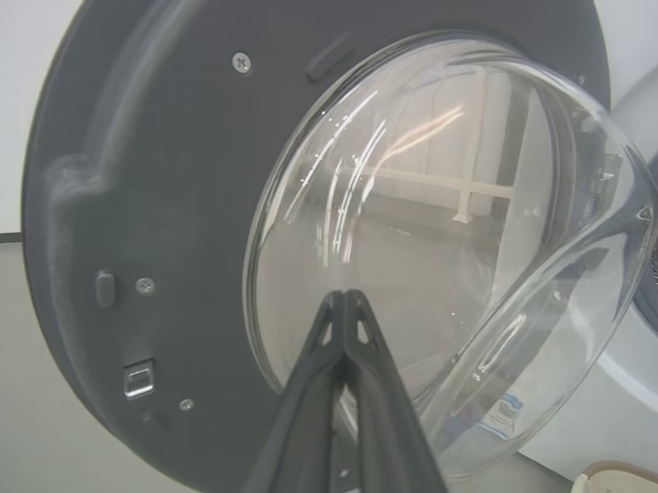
[INFO] depth to the point at [644, 311] (centimeters): 36.5
[INFO] the point at [624, 466] depth value (centimeters): 39.2
[INFO] distant one of the point at [567, 457], the point at [614, 30]: point at [567, 457]
